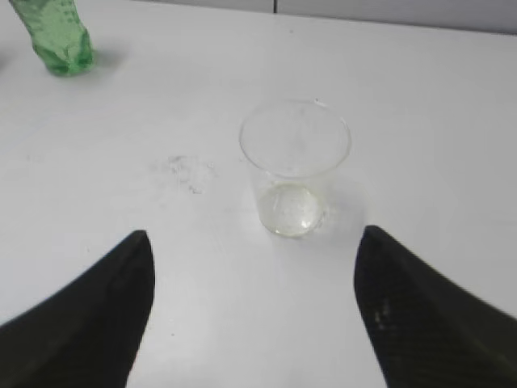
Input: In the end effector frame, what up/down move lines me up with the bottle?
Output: Just 3.0 centimetres up.
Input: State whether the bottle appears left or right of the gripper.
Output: Should be left.
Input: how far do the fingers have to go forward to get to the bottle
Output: Something like 35.2 centimetres.
